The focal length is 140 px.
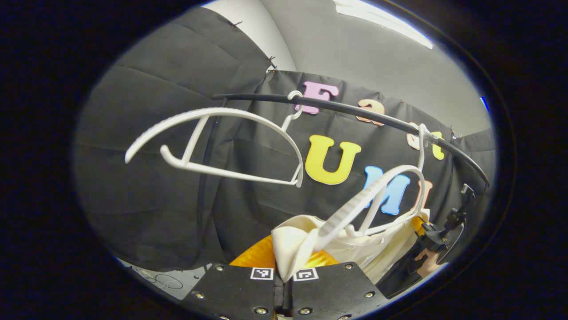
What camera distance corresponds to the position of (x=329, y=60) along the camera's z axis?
64.91 inches

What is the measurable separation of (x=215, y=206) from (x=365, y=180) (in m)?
0.936

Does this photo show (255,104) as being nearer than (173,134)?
No

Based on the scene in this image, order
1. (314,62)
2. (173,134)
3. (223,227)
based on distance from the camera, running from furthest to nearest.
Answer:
1. (314,62)
2. (223,227)
3. (173,134)

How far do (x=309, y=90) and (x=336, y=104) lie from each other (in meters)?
0.890

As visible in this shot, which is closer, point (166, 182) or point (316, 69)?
point (166, 182)

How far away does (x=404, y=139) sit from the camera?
2.178 ft

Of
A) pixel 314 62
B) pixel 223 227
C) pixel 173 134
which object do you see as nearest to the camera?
pixel 173 134

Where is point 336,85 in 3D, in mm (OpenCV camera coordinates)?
(399, -676, 904)

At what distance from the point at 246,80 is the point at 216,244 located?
4.613 ft

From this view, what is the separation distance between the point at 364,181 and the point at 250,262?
2.556ft

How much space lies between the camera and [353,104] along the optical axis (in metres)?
0.864

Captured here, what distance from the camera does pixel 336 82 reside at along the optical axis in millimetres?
906

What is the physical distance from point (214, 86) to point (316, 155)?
2.641 ft

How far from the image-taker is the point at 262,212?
755 mm

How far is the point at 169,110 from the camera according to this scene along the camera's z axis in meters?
0.491

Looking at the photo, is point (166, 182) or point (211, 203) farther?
point (211, 203)

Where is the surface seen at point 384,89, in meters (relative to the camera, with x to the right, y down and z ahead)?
(1.701, -1.396, 1.645)

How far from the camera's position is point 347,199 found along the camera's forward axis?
0.703 metres

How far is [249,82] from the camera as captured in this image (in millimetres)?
914

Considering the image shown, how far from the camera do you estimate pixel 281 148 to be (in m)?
0.805

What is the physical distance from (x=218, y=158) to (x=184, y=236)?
0.671m

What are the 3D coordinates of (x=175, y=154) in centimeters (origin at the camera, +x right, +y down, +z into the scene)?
(-58.9, -4.9, 59.9)
